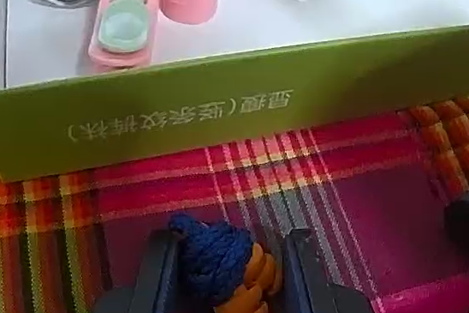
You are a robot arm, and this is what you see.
On the image's horizontal axis, does the green box at 56,126 fall left or right of the blue-and-orange knitted toy at 222,265? left
When the green box at 56,126 is moved to the blue-and-orange knitted toy at 222,265, is the motion up or down in the image? down
Suppose the fingers open to 3 cm. Is the blue-and-orange knitted toy at 222,265 too wide to slip between them? nope
